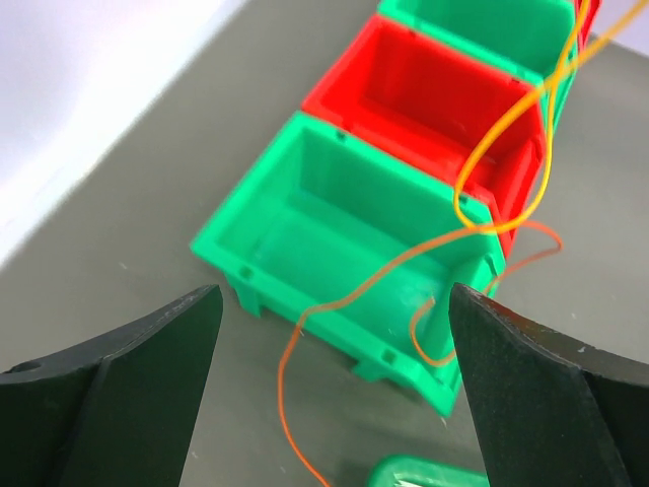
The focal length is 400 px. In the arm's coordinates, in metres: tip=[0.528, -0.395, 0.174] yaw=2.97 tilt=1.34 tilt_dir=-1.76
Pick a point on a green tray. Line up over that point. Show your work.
Green tray: at (328, 207)
Going straight down, the gripper lands at: (318, 364)
Gap right in the picture ≈ 0.005 m
Gap up in the picture ≈ 0.123 m
Picture right, in the arm's axes = (cos(yaw), sin(yaw)) = (cos(2.97), sin(2.97)) = (-0.985, 0.171)
Picture up, in the arm's axes = (-sin(yaw), cos(yaw)) = (-0.171, -0.985)
Move = gap right * picture right + gap up * picture up = 0.005 * (-0.985, 0.171) + 0.123 * (-0.171, -0.985) = (-0.026, -0.120) m
Target = tip + move = (0.528, -0.395) + (-0.026, -0.120) = (0.502, -0.515) m
Distance to move = sqrt((-0.026)^2 + (-0.120)^2) = 0.123 m
Lined up to begin with (within 0.02 m)? 0.123 >= 0.02, so no
